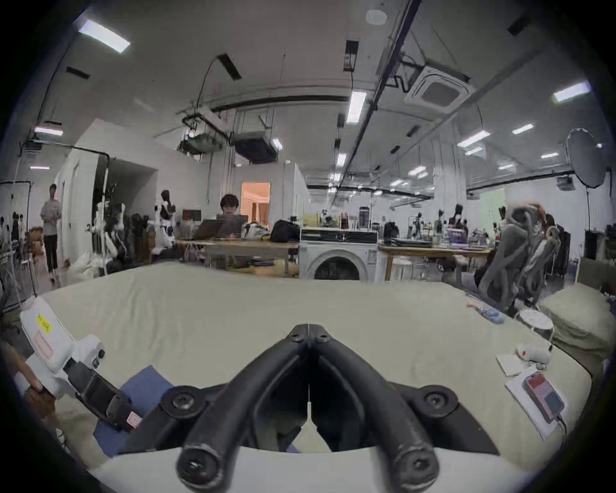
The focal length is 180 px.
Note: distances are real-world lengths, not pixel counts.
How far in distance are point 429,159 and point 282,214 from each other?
6.163m

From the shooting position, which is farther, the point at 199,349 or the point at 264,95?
the point at 264,95

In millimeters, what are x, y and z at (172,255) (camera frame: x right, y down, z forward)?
(-2655, 162, 2940)

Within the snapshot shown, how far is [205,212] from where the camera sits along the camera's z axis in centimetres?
553.4

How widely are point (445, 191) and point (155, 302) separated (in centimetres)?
722.4

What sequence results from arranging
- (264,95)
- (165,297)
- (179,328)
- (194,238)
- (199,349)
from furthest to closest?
(264,95), (194,238), (165,297), (179,328), (199,349)

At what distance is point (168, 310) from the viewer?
48.2 cm

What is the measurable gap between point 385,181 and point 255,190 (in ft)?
19.925

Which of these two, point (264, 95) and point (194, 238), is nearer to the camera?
point (194, 238)

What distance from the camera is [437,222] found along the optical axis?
4.431 metres

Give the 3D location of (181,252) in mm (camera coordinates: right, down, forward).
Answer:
(-2637, 112, 3208)

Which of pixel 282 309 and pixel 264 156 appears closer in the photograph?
pixel 282 309

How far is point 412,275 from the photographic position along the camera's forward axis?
7.125 ft

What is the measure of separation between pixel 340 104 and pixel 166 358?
280.85 inches

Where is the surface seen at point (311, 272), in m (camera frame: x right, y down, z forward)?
(0.029, 0.195, 1.364)

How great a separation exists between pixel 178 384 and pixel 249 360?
0.541 feet

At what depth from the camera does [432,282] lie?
37.25 inches

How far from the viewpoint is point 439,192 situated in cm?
519.2

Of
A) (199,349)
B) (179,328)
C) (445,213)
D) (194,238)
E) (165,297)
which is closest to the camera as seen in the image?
(199,349)

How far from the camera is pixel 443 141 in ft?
15.313

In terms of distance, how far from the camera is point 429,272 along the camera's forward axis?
3499 millimetres

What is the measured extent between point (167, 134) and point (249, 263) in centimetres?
586.9

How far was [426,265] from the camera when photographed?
13.318ft
